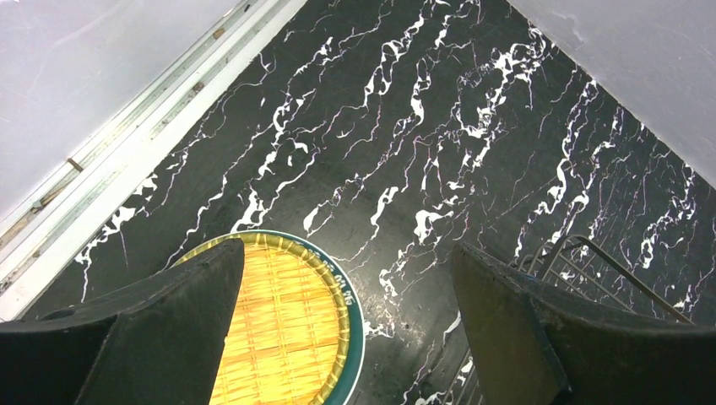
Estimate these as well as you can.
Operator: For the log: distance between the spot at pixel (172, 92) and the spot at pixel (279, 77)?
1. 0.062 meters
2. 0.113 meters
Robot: 2
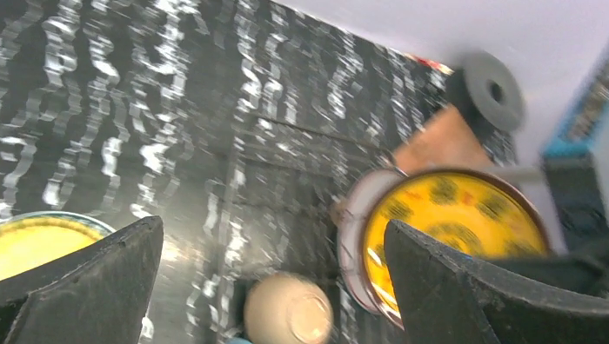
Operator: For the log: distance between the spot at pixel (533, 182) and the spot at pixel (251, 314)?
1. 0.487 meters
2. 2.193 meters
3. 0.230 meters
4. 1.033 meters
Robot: 1
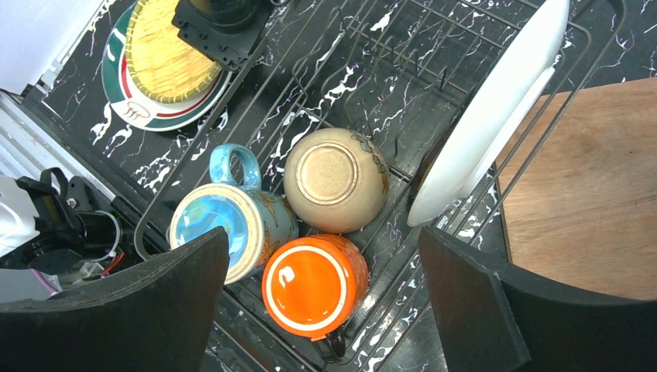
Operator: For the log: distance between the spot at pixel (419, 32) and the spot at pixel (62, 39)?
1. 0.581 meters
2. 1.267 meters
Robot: 1
